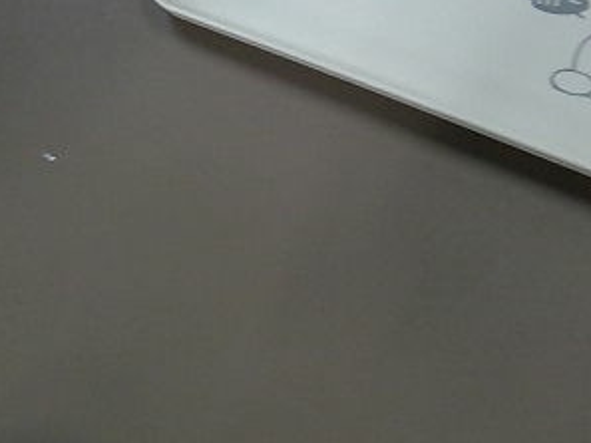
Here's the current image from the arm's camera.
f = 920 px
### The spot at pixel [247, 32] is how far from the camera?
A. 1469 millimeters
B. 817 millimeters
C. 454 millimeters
C.

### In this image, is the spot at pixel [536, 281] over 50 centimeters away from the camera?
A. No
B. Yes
A.

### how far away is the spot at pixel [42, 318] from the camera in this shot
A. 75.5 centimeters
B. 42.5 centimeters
B.

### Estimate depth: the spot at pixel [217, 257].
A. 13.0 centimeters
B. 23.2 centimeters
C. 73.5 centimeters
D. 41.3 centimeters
D.

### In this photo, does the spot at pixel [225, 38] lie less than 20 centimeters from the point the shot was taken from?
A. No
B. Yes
A.

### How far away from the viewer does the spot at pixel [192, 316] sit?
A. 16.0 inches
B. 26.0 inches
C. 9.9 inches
A.

